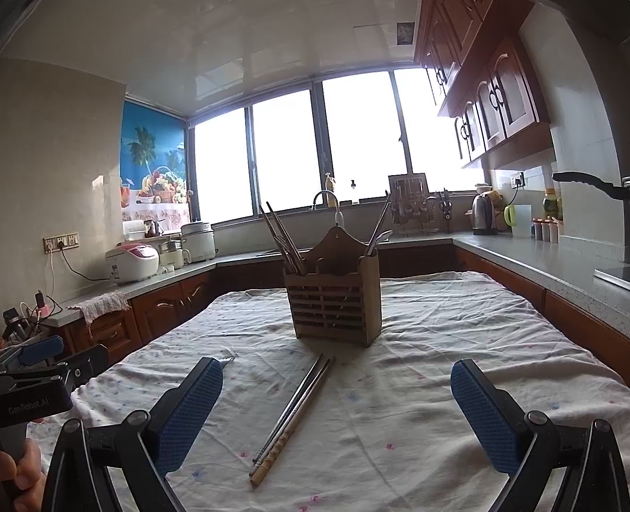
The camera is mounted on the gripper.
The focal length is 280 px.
Operator: The kettle located at (483, 214) vs the cloth located at (418, 464): is the first one farther from the camera?
Robot: Yes.
Operator: Find the depth of the surface at (272, 451). In millimetres, please. Tell me briefly.
Robot: Roughly 192mm from the viewpoint.
Operator: Which one is farther, camera-wise: the surface at (143, 288) or the surface at (133, 124)? Answer in a sentence.
Robot: It's the surface at (133, 124).
Operator: How far is the surface at (555, 209) from where the picture was taken? In millimetres, please. Tell me briefly.
Robot: Roughly 907mm from the viewpoint.
Operator: What's the z-distance of the surface at (294, 111) from the camera? In millimetres, please. Tell me briefly.
Robot: Around 2218mm.
Operator: what depth is the surface at (175, 486) at
In millimetres, please. Tell me briefly.
Robot: Close to 151mm.
